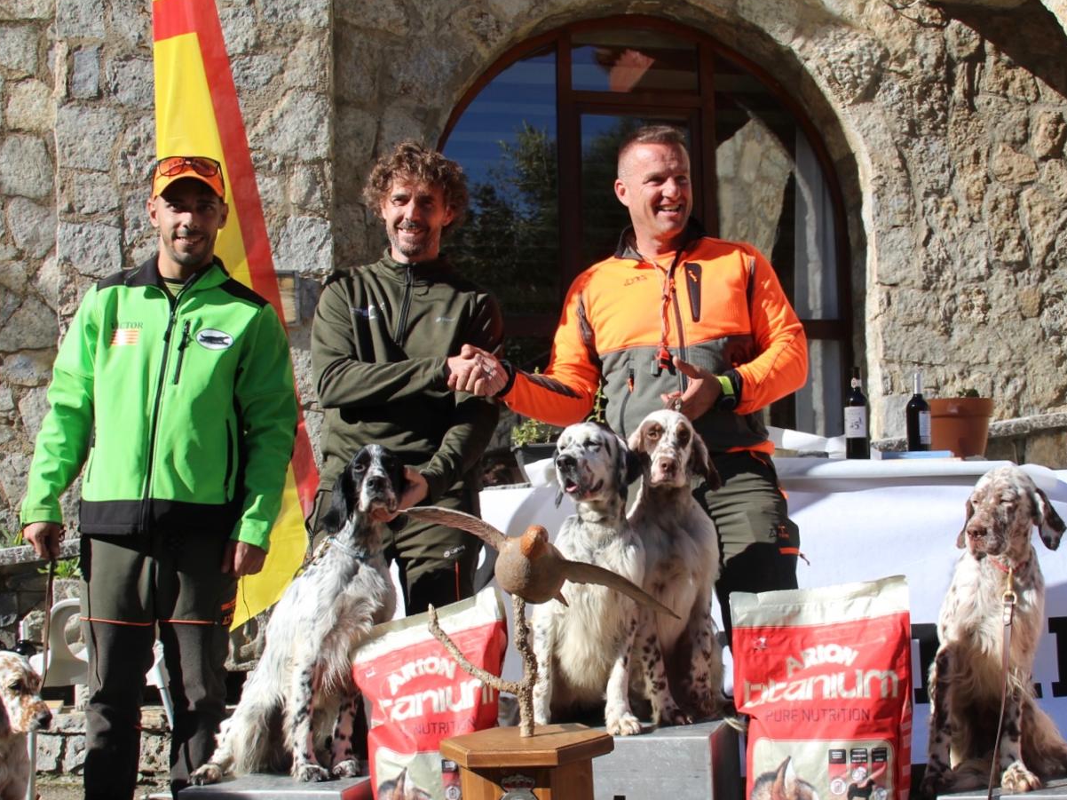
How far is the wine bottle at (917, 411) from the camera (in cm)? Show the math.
Endpoints: (916, 371), (919, 451)
True size: about 30.5 cm
Size in the image = sqrt((919 - 916)^2 + (451 - 371)^2) = 80 px
Focal length: about 1250 px
Distance from the camera = focal length * true size / size in the image = 1250 * 30.5 / 80 = 476.6 cm
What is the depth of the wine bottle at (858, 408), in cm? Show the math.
Endpoints: (855, 368), (857, 458)
True size: about 32.4 cm
Size in the image = sqrt((857 - 855)^2 + (458 - 368)^2) = 90 px
Distance from the camera = focal length * true size / size in the image = 1250 * 32.4 / 90 = 450.0 cm
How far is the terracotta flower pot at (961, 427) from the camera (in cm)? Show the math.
Endpoints: (930, 427), (989, 427)
True size: about 22.0 cm
Size in the image = 989 - 930 = 59 px
Distance from the camera = focal length * true size / size in the image = 1250 * 22.0 / 59 = 466.1 cm
